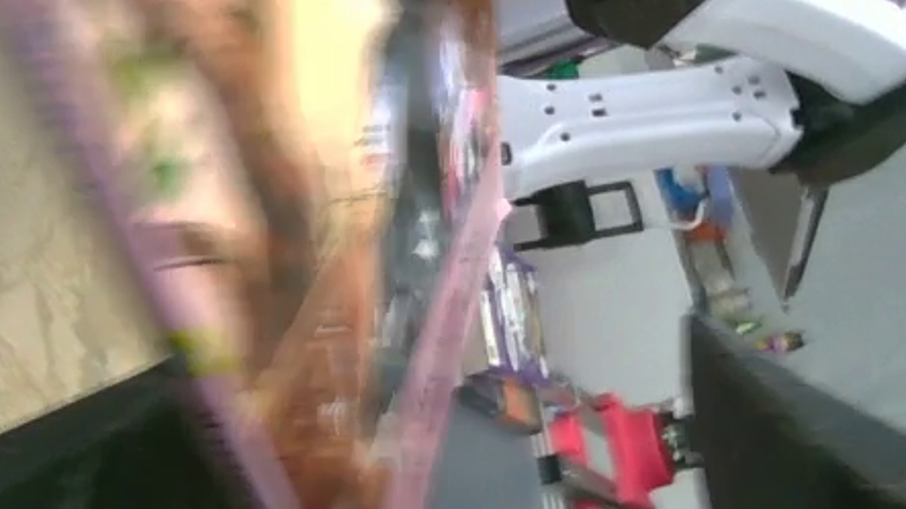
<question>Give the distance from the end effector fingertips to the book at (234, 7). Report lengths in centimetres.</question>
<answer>Roughly 8.0 centimetres</answer>
